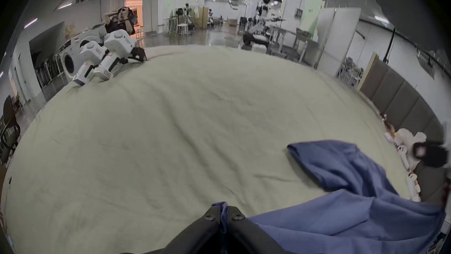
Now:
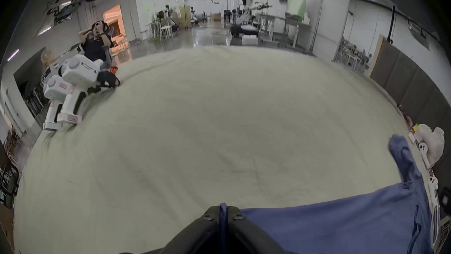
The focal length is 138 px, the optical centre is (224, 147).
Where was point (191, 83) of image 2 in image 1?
[206, 66]
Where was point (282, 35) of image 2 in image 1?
[291, 48]
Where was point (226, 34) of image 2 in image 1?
[238, 41]
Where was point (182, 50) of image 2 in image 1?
[198, 46]
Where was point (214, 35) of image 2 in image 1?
[227, 40]
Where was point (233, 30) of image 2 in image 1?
[246, 38]
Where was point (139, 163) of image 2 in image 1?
[168, 97]
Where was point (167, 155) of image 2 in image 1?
[188, 95]
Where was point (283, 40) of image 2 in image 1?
[291, 54]
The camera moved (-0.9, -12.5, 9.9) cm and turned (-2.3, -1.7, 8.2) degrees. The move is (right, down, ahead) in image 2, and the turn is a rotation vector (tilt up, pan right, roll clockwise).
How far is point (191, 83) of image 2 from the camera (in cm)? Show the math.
Same point in image 1: (206, 66)
Lens distortion: too large to triangulate
Estimated depth ≈ 30.7 cm
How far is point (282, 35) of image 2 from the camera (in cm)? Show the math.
Same point in image 1: (291, 48)
Lens distortion: too large to triangulate
Estimated depth ≈ 316.9 cm
